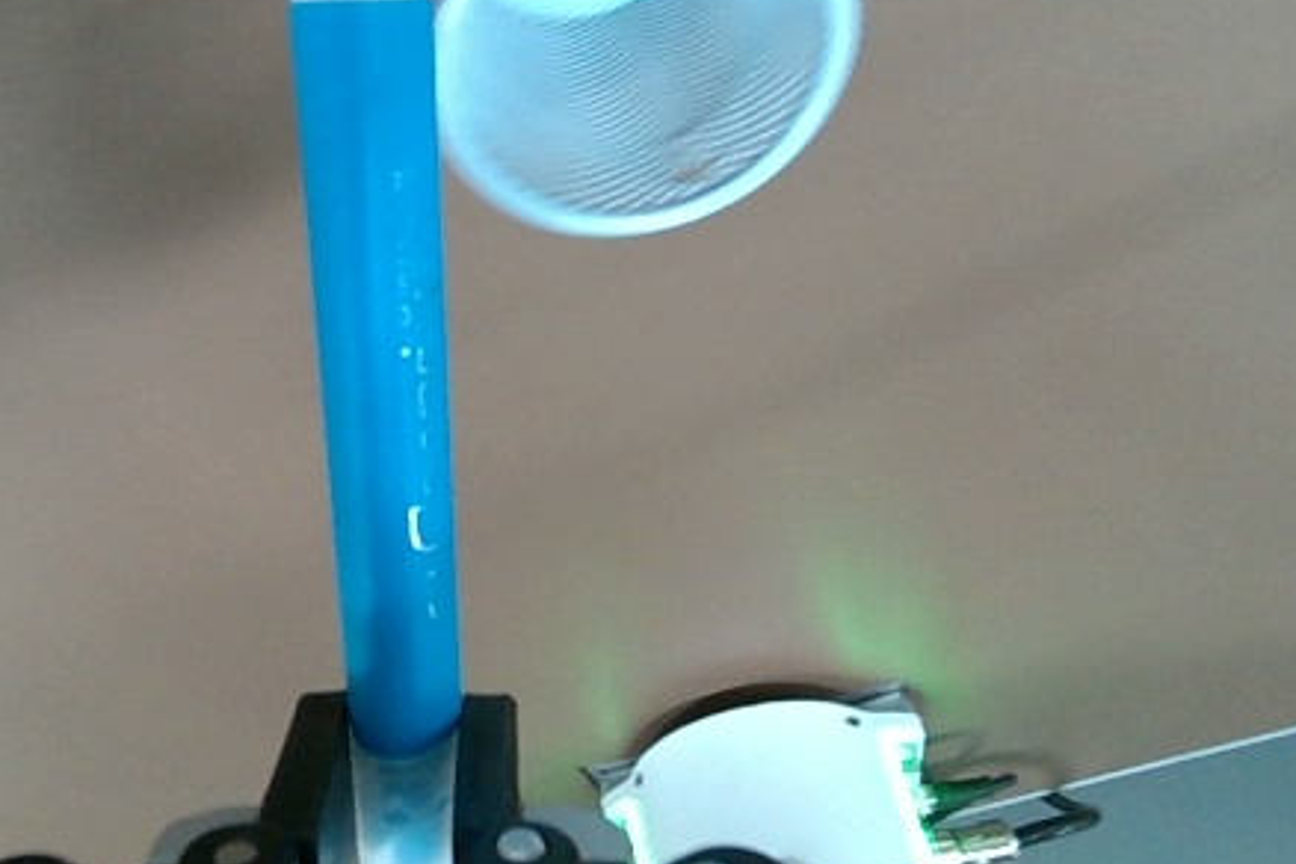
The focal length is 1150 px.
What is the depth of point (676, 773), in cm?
61.6
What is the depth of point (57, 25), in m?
0.328
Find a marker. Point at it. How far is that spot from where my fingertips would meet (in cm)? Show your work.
Where the fingertips would meet: pixel (404, 756), depth ≈ 16.4 cm
Marker: pixel (383, 421), depth ≈ 13.4 cm
Forward = object depth - fingertip depth = 13.4 - 16.4 = -3.0 cm
Right of the fingertips ≈ -0.1 cm
Down from the fingertips ≈ -5.0 cm
Distance = √(forward² + right² + down²) = √((-3.0)² + (-0.1)² + (-5.0)²) = 5.8 cm
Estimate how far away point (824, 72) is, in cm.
24.6
